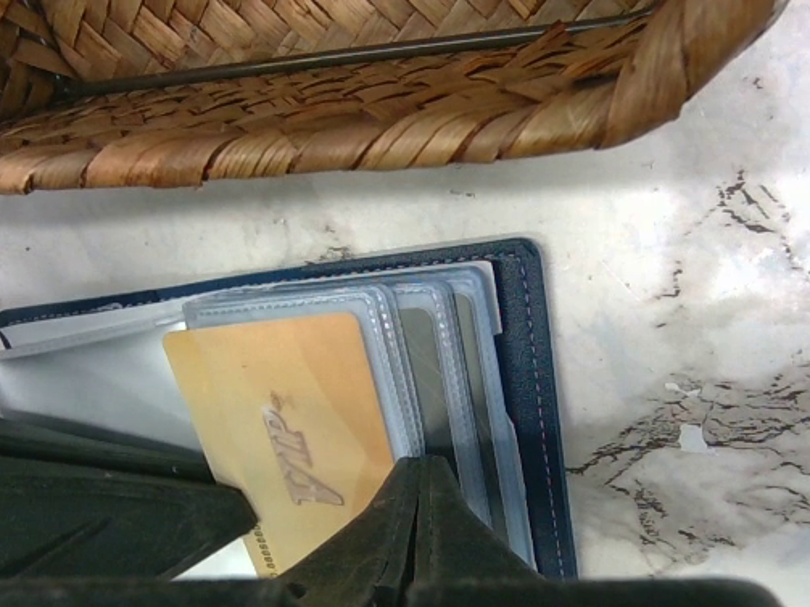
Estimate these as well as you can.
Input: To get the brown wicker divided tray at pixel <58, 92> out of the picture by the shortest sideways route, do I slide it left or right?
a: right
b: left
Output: b: left
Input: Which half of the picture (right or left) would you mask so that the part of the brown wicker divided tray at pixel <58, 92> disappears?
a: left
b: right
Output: a: left
